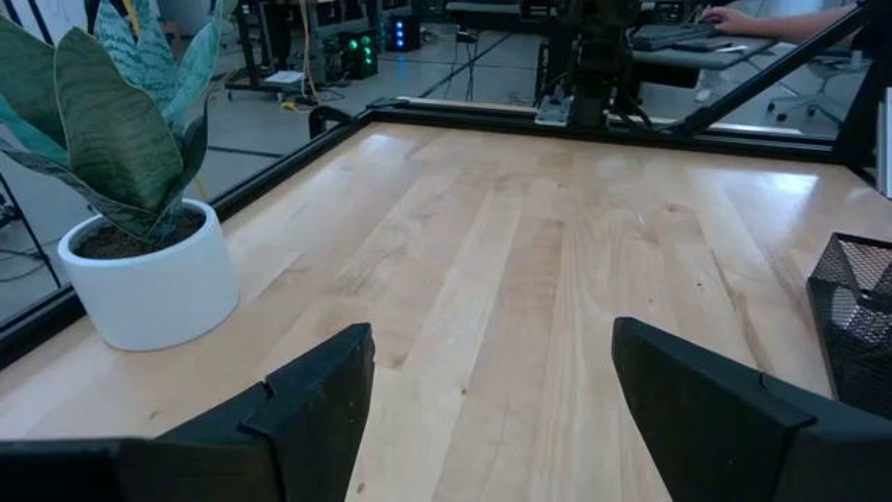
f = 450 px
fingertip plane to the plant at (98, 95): 13.2 cm
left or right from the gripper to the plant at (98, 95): left
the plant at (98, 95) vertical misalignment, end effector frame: up 5.4 cm
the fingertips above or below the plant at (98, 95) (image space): below
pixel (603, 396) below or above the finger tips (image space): below
